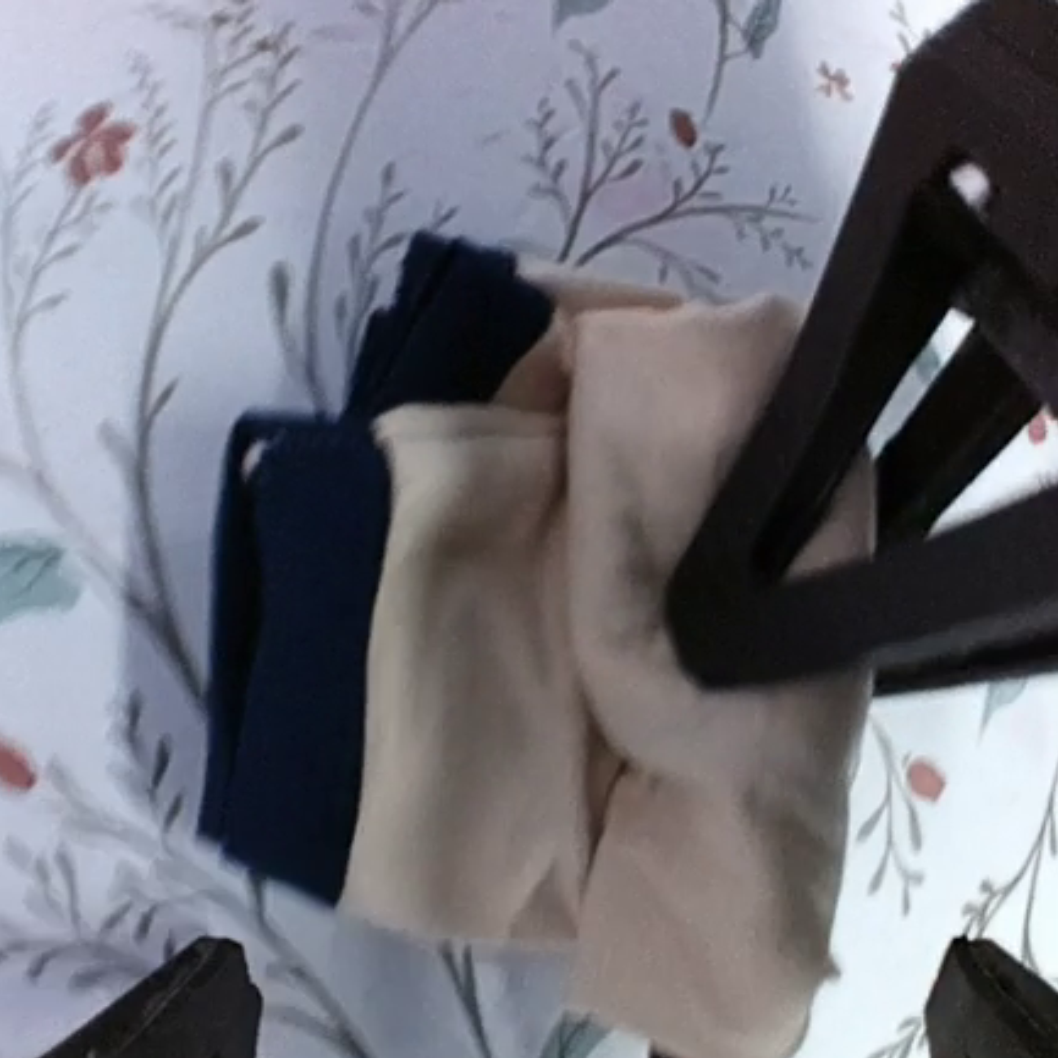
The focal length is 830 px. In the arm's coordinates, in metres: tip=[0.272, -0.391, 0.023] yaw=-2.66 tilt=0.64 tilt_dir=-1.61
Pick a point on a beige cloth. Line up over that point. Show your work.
Beige cloth: at (536, 719)
Spot straight below the gripper: (583, 984)
Offset right in the picture ≈ -0.005 m
Offset up in the picture ≈ 0.034 m
Picture right, in the arm's axes = (cos(yaw), sin(yaw)) = (cos(-2.66), sin(-2.66)) = (-0.886, -0.463)
Picture up, in the arm's axes = (-sin(yaw), cos(yaw)) = (0.463, -0.886)
Move = offset right × picture right + offset up × picture up = -0.005 × (-0.886, -0.463) + 0.034 × (0.463, -0.886) = (0.020, -0.028) m
Goal = tip + move = (0.272, -0.391) + (0.020, -0.028) = (0.292, -0.419) m
Length of the move = √(0.020² + (-0.028)²) = 0.034 m
Already lined up (within 0.02 m)? 0.034 ≥ 0.02, so no
